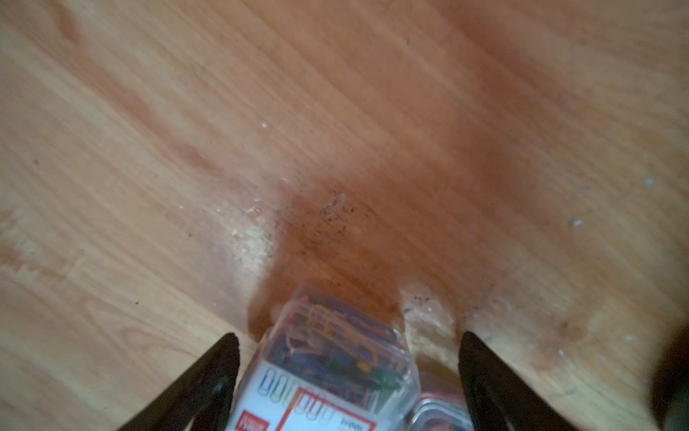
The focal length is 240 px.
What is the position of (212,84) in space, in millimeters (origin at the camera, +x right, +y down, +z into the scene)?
(-46, -39, 82)

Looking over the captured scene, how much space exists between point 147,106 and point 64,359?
12.2 centimetres

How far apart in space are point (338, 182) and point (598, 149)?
8.7 centimetres

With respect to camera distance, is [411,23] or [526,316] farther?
[526,316]

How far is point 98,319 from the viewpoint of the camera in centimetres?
10.7

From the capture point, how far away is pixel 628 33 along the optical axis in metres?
0.072

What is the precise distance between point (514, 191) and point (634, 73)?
0.046 metres

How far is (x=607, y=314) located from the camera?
0.303 feet

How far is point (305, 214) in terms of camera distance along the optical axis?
9.0 cm

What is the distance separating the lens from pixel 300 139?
8.4 cm

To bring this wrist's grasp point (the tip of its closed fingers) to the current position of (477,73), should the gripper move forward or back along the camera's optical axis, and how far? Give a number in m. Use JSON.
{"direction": "back", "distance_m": 0.019}

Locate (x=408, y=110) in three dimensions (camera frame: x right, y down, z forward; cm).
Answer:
(2.0, -3.0, 8.0)

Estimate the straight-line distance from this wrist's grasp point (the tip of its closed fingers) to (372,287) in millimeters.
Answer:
23

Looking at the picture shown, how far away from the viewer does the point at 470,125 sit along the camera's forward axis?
0.263 ft

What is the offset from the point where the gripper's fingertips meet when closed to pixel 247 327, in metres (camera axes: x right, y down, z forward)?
(-0.043, -0.003, 0.008)

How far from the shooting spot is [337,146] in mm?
84

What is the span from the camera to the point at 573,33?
7.3cm

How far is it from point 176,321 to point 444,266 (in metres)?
0.115

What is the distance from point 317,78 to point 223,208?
2.20 inches

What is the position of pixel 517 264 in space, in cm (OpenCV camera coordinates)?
(6.3, 2.0, 9.0)

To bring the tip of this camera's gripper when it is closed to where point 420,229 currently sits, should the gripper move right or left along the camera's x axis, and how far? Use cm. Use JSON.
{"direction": "right", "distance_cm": 2.6}

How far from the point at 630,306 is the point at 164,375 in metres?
0.197

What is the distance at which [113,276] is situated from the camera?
101mm
